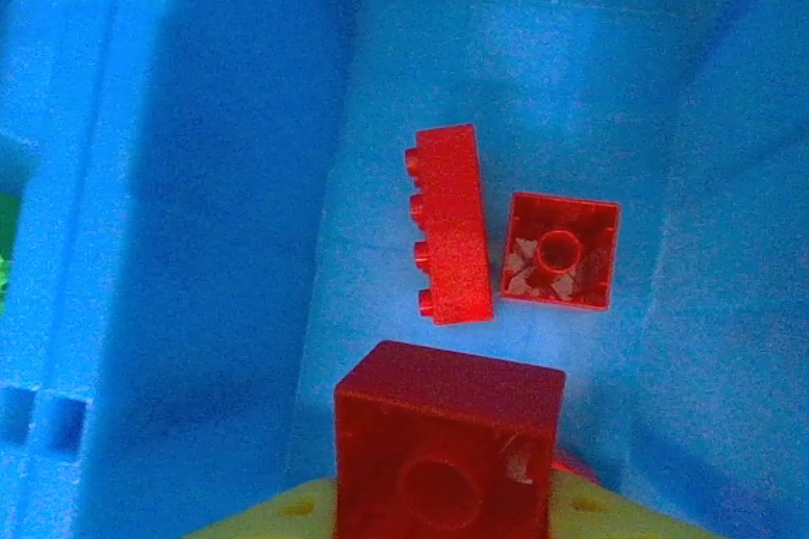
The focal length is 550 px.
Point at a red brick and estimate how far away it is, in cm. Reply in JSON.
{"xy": [446, 469], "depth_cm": 8.0}
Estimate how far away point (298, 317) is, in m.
0.202
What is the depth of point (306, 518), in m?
0.075
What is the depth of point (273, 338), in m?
0.181
